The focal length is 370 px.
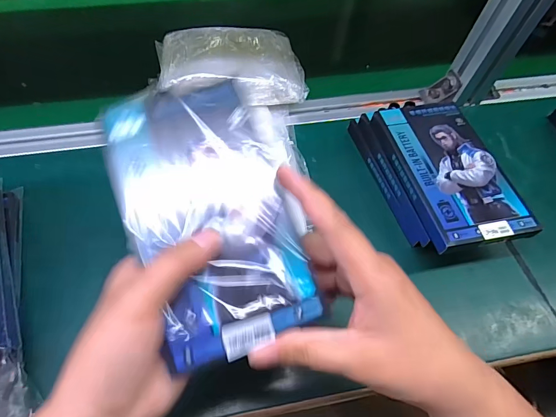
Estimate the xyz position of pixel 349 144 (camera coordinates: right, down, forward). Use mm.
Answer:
(84, -76, 446)

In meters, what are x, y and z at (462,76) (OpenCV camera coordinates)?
(0.226, -0.163, 0.473)

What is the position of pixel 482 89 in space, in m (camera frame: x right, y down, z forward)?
(0.257, -0.151, 0.489)

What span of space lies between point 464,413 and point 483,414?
0.012 metres

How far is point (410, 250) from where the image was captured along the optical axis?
38.0 cm

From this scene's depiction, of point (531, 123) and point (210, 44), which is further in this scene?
point (531, 123)

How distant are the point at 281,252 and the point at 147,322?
82 millimetres

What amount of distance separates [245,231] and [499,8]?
1.276 feet

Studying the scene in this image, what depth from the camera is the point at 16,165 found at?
14.46 inches

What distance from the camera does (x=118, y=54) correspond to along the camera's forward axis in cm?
75.4

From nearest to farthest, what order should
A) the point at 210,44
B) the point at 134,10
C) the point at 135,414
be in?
the point at 135,414
the point at 210,44
the point at 134,10

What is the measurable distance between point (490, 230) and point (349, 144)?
17.5 cm

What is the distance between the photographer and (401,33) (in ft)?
2.471

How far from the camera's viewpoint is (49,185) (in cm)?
38.9

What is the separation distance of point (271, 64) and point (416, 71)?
0.467 meters

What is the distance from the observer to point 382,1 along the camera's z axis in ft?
2.394

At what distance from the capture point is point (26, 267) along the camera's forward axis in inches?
12.82

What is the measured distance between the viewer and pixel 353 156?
43.6 centimetres

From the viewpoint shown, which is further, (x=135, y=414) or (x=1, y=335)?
(x=1, y=335)

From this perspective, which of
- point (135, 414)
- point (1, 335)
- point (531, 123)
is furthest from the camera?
point (531, 123)

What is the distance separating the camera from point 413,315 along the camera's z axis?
19.9 centimetres

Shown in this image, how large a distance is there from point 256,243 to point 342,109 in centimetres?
32.4

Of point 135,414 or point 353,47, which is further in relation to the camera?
point 353,47
